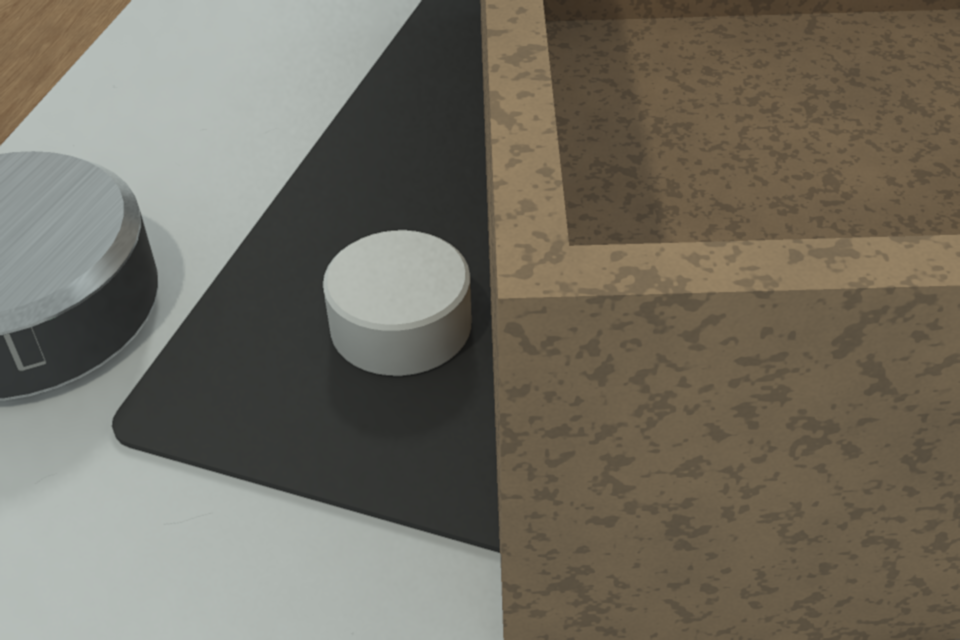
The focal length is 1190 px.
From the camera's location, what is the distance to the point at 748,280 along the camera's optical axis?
21.0cm

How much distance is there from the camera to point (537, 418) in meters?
0.231

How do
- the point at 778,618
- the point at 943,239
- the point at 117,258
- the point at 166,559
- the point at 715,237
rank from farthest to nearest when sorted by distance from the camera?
the point at 715,237 → the point at 117,258 → the point at 166,559 → the point at 778,618 → the point at 943,239

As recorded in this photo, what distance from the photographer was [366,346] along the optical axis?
35.1 cm

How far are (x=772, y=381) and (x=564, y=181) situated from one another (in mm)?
204

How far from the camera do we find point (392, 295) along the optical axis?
0.352 m

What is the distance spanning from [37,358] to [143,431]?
0.037m

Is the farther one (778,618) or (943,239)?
(778,618)

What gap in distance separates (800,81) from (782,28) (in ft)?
0.126

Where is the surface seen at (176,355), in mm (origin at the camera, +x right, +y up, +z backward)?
(-93, -11, -367)

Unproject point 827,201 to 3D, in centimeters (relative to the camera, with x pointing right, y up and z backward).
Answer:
(11.9, 4.0, -40.7)

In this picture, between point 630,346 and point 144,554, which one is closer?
point 630,346

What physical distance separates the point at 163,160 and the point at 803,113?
23.8 cm

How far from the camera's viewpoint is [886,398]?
9.00 inches

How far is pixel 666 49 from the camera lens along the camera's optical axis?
0.477m

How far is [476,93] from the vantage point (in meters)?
0.463

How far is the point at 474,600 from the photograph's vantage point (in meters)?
0.306
